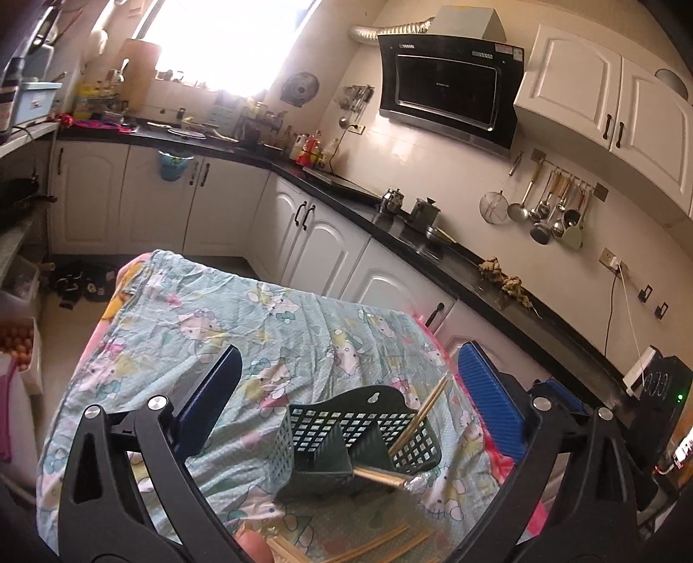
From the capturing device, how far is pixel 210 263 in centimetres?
142.8

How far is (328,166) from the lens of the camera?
1770mm

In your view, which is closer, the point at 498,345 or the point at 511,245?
the point at 498,345

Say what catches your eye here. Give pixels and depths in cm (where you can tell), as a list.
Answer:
- pale blue cartoon-print cloth (243,312): 49.7 cm
- dark green mesh caddy (360,438)

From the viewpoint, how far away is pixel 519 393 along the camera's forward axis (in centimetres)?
7.4

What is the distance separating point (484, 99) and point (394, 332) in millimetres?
1159

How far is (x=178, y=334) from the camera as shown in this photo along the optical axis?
14.59 inches

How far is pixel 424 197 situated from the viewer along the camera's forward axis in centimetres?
139.4

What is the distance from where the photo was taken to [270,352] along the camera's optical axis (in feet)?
1.44

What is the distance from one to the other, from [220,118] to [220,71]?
0.35m

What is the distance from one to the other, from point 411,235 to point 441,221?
37.7 cm

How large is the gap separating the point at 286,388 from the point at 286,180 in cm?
117.6

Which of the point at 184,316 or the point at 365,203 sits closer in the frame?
the point at 184,316

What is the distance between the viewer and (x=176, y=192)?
1.10 meters

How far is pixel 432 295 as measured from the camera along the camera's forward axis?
0.81 meters

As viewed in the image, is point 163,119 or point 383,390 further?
point 163,119

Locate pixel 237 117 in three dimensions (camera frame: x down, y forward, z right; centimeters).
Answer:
(-109.9, 150.5, -75.6)

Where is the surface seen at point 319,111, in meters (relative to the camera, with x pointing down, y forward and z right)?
(-1.320, 1.855, -0.216)
